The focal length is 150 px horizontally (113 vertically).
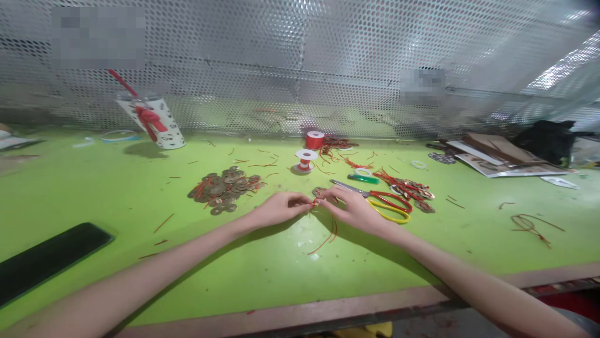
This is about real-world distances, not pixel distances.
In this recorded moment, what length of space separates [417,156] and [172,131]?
855mm

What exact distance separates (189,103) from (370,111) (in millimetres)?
905

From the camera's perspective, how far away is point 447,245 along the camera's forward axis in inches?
11.17

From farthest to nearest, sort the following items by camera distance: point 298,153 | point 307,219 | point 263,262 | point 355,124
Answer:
point 355,124, point 298,153, point 307,219, point 263,262

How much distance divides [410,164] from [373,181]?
0.753 ft

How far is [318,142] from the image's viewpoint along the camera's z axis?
0.539 metres

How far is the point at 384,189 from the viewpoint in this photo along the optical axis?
1.309ft

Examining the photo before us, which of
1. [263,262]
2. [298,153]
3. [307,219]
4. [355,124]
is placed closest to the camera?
[263,262]

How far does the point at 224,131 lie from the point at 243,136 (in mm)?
83

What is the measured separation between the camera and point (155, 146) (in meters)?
0.448

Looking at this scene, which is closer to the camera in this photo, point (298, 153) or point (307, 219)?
point (307, 219)

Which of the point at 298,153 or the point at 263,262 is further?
the point at 298,153

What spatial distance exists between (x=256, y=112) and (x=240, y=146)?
0.255m

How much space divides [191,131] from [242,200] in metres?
0.459

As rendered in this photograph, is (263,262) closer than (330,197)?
Yes

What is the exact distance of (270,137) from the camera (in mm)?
590

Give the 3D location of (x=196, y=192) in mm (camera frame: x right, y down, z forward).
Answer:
(-235, 71, 327)

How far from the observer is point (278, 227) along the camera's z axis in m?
0.282

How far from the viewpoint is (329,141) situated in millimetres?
601

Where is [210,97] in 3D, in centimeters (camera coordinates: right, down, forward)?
(-35.4, -36.4, 56.7)

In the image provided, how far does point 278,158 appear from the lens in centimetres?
47.6

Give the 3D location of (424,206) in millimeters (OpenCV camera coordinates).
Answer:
(300, 125, 363)

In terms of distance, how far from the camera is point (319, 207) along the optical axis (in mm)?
332
